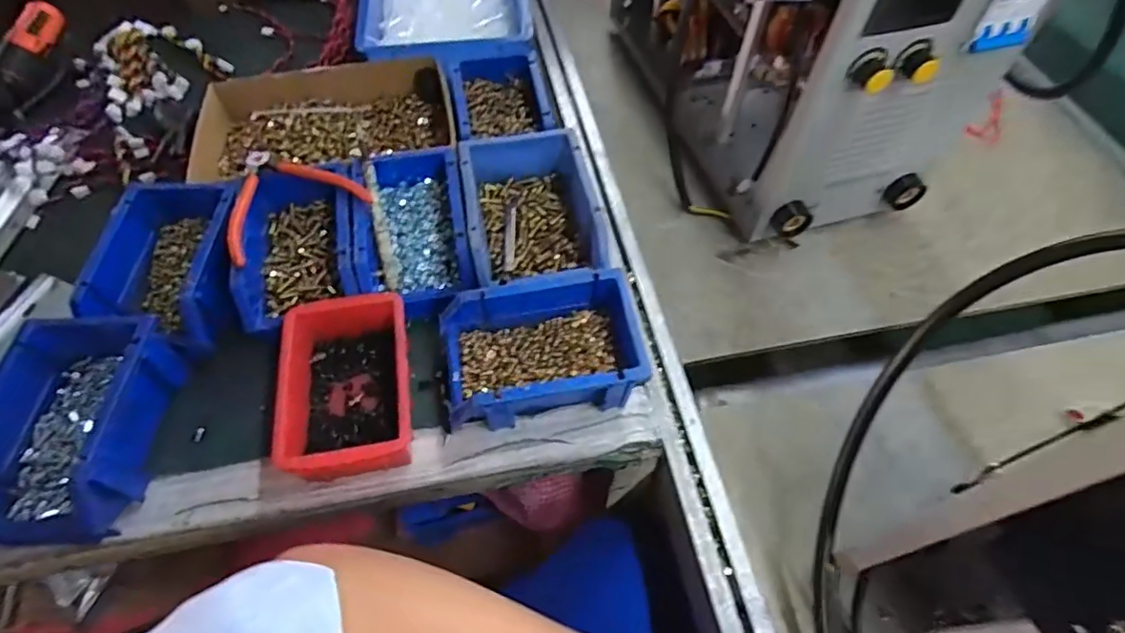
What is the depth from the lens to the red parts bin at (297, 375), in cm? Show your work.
Edge pixels: (341, 297), (341, 477)
Real size parallel to the image plane ≈ 14.8 cm
Size in the image = 477 - 297 = 180 px
Focal length ≈ 560 px
Depth = focal length · real size / size in the image = 560 · 14.8 / 180 = 46.0 cm
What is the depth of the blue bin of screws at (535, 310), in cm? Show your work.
Edge pixels: (445, 365), (640, 329)
Real size parallel to the image plane ≈ 16.8 cm
Size in the image = √((640 - 445)² + (365 - 329)²) = 198 px
Depth = focal length · real size / size in the image = 560 · 16.8 / 198 = 47.5 cm
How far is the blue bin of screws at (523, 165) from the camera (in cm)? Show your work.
Edge pixels: (470, 139), (495, 285)
Real size parallel to the image plane ≈ 14.5 cm
Size in the image = √((495 - 470)² + (285 - 139)²) = 148 px
Depth = focal length · real size / size in the image = 560 · 14.5 / 148 = 54.9 cm
